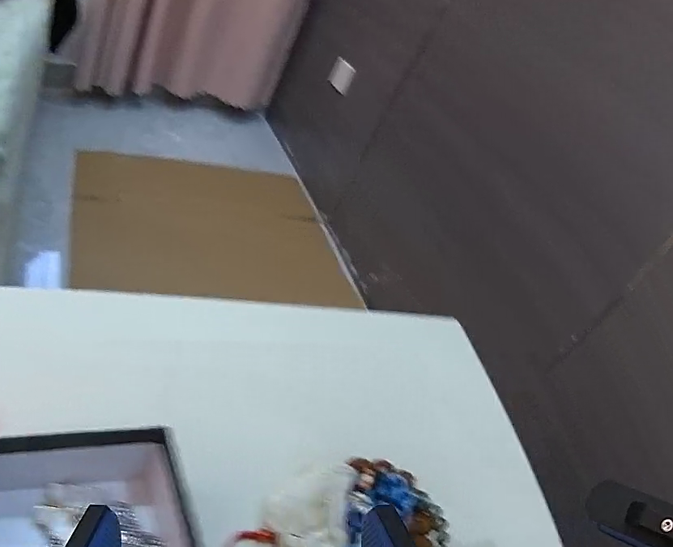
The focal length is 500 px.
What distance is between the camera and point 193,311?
36.9cm

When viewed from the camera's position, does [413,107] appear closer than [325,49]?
Yes

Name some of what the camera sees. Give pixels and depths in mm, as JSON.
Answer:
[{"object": "black box", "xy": [186, 519], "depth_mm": 195}, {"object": "flat brown cardboard", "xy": [202, 235], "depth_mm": 1177}, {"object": "little white pouch", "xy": [304, 523], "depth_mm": 261}]

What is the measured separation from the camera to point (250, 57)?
5.221ft

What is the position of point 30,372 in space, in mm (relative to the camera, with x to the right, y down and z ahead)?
(-191, 56, 266)

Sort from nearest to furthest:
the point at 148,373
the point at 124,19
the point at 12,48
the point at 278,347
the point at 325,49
the point at 148,373
the point at 278,347
the point at 12,48
the point at 124,19
the point at 325,49

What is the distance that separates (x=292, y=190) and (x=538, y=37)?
888 millimetres

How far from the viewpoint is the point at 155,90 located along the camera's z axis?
171.0cm

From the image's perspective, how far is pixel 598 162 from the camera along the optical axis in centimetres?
74.0

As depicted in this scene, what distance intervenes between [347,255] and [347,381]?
955 millimetres

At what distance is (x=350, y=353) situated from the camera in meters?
0.411

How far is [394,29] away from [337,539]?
1.270 meters

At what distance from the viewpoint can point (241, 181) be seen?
4.728ft

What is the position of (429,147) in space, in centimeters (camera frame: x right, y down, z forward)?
(21.6, -28.8, 110.0)

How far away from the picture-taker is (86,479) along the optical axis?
225mm

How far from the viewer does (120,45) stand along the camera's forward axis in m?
1.354

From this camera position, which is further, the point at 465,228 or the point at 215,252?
the point at 215,252

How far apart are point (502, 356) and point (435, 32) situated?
0.757 metres
